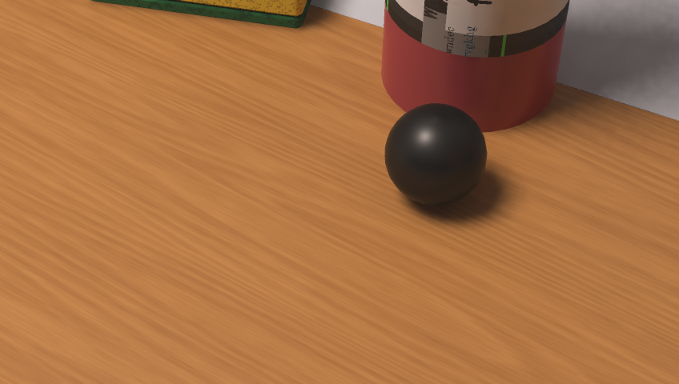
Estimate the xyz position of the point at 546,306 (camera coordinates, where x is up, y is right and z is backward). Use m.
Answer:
(-0.042, 0.076, -0.543)

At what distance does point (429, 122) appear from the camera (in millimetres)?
556

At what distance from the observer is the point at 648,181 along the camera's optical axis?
0.593 metres

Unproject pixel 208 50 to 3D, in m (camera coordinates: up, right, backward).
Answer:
(0.062, -0.058, -0.647)

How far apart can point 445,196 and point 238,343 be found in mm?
99

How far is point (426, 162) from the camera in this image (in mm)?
553

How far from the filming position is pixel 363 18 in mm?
666

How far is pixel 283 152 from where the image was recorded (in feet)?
1.970

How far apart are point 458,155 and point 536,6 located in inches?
2.73

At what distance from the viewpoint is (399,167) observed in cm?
56.0

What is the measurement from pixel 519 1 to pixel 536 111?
2.62 inches

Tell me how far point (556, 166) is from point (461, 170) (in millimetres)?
60

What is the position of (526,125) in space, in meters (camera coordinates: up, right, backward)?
(0.028, 0.078, -0.616)

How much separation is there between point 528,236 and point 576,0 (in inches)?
6.20

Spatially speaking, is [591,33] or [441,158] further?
[591,33]

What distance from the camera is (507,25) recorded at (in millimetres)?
574

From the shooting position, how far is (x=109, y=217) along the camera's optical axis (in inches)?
22.50

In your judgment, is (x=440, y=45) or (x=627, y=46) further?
(x=627, y=46)

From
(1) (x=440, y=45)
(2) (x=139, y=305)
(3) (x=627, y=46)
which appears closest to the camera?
(2) (x=139, y=305)

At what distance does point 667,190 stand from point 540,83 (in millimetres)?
68

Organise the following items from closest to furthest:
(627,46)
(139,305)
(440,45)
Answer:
(139,305) → (440,45) → (627,46)

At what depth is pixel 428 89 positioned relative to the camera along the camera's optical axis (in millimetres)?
602

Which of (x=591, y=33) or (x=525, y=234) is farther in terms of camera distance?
(x=591, y=33)
